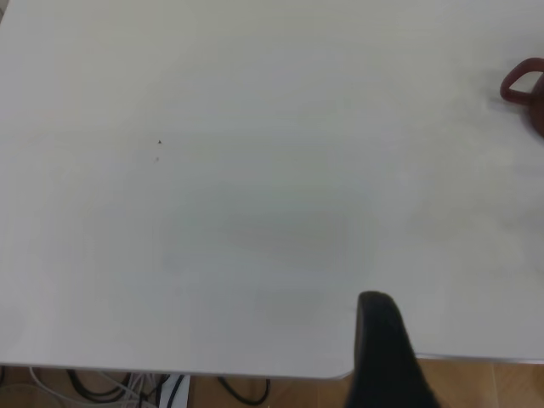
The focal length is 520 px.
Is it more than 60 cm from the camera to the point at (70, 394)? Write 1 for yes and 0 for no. 1
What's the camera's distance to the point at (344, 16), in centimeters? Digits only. 63.4
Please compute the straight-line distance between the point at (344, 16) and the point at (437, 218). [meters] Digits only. 0.281
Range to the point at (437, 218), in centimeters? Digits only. 51.6
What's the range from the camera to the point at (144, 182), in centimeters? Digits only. 53.8
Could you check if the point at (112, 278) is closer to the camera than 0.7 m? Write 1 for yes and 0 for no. 1
